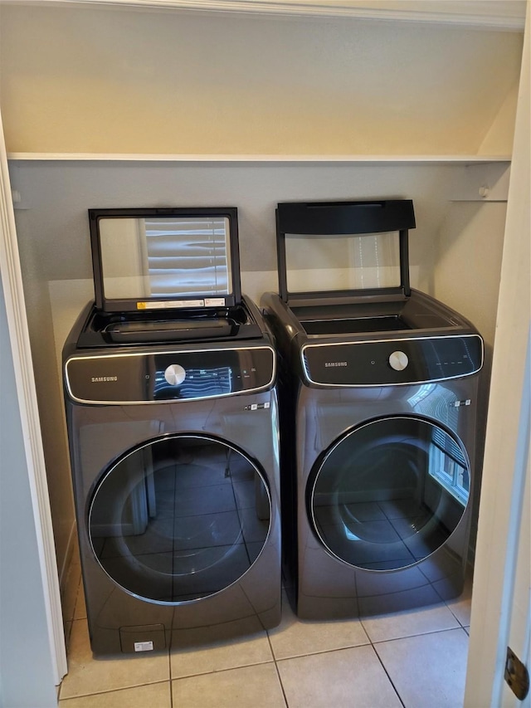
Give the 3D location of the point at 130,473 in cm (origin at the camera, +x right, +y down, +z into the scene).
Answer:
(-36, 32, 146)

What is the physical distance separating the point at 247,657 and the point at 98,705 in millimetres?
423

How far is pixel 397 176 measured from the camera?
185 centimetres

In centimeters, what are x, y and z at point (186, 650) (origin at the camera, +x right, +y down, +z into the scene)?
(-24, 89, 166)

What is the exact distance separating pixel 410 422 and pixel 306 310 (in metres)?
0.54

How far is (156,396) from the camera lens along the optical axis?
1.41 m

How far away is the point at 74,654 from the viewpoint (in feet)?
5.37

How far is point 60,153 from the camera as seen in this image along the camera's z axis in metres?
1.43

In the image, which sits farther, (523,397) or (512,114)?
(512,114)

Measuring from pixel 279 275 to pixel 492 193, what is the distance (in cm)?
72

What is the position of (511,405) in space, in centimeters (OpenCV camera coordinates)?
(26, 6, 59)

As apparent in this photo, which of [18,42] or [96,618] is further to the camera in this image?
[96,618]

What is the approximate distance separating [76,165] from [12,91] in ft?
0.79

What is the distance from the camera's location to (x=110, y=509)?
4.84 ft

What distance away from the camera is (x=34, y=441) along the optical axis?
4.48ft

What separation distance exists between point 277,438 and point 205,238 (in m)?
0.73

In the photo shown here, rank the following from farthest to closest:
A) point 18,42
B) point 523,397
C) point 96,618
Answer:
point 96,618
point 18,42
point 523,397

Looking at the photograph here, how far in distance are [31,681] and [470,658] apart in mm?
1176

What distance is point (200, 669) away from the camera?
159 cm

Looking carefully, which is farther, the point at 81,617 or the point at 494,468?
the point at 81,617

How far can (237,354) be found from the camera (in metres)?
1.45

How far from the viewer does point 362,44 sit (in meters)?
1.47

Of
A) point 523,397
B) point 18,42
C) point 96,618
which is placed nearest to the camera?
point 523,397
